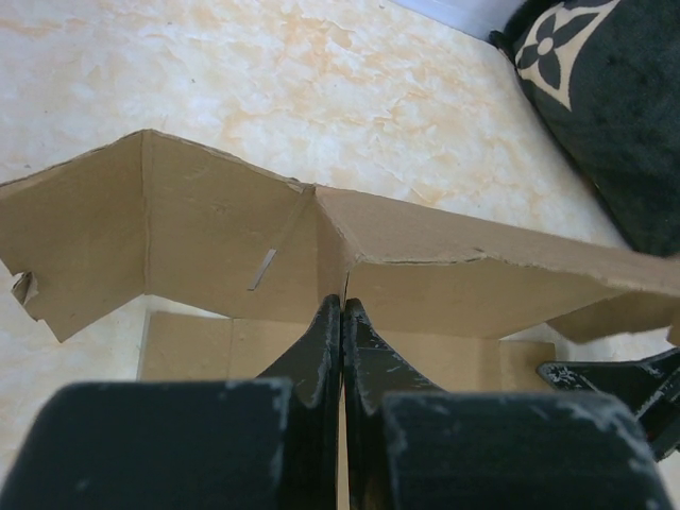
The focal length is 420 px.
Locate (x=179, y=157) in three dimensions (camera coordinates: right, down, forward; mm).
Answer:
(-79, -47, 197)

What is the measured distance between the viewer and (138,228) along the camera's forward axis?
235 millimetres

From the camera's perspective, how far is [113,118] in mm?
318

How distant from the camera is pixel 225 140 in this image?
0.351 metres

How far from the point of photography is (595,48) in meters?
0.421

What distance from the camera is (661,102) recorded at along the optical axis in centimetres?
39.4

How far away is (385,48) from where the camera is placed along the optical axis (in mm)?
460

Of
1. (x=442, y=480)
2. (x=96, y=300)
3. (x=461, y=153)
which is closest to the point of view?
(x=442, y=480)

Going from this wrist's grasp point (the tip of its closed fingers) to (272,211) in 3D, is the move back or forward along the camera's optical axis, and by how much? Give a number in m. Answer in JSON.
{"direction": "forward", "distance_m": 0.077}

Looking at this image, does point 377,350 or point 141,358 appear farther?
point 141,358

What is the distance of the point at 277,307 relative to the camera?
307 millimetres

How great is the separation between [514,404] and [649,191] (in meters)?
0.526

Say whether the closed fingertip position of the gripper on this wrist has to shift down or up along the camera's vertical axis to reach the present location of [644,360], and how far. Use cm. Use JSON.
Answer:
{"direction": "down", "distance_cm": 5.9}

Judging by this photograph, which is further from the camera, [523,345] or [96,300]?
[523,345]

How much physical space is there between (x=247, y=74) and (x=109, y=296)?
23.1cm

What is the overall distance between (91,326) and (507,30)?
586 mm

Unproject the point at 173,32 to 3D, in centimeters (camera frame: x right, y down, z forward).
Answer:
(-15.0, -19.5, 35.9)

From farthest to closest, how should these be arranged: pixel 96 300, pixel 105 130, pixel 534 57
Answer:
pixel 534 57, pixel 105 130, pixel 96 300

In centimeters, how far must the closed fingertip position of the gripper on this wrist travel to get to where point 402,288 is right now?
15.4

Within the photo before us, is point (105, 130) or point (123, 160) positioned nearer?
point (123, 160)

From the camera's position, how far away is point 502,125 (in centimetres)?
50.5

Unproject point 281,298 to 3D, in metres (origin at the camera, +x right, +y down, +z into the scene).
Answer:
(-0.046, 0.030, 0.296)

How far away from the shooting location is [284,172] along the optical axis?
365 mm

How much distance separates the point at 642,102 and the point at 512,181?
0.462 feet

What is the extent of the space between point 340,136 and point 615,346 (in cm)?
39.8

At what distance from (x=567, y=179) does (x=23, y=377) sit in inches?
22.97

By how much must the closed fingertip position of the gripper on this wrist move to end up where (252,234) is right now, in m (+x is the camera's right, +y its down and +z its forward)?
(-0.055, -0.031, 0.091)
